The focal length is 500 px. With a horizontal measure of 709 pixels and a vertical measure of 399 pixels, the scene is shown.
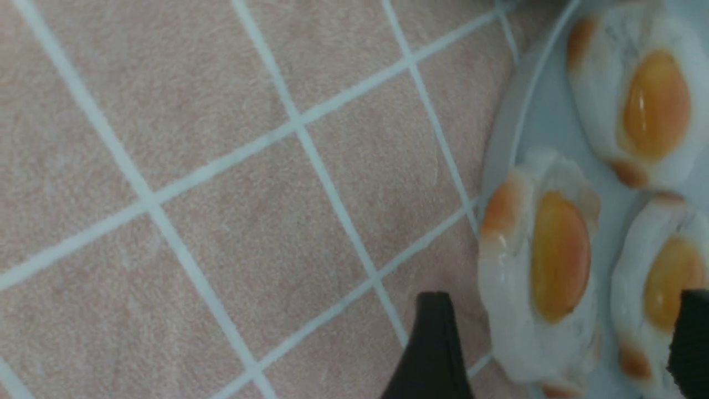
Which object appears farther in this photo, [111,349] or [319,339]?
[319,339]

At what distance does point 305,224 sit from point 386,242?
0.025 m

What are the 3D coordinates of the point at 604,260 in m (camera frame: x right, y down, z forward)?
(0.088, 0.019, 0.185)

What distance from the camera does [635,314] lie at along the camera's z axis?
0.187 metres

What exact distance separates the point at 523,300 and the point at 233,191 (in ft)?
0.246

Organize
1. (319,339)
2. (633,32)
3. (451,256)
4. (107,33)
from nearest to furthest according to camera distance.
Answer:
1. (107,33)
2. (319,339)
3. (451,256)
4. (633,32)

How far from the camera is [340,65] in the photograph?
0.128 meters

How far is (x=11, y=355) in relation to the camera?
93mm

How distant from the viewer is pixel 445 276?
0.149 metres

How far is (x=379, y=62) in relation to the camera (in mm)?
134

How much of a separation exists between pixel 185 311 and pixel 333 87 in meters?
0.064

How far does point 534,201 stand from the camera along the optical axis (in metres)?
0.131

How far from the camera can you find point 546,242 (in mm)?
137

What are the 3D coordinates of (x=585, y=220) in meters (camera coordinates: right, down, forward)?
(0.067, 0.004, 0.154)

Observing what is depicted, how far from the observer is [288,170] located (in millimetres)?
122

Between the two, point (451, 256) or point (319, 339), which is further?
point (451, 256)

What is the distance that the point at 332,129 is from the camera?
128 millimetres

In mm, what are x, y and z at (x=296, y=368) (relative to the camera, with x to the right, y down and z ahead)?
(-17, 40, 124)

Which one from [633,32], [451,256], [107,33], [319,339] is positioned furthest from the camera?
[633,32]

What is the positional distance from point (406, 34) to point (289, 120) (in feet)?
0.143

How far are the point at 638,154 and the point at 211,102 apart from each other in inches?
5.99

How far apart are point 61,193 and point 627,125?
0.175m
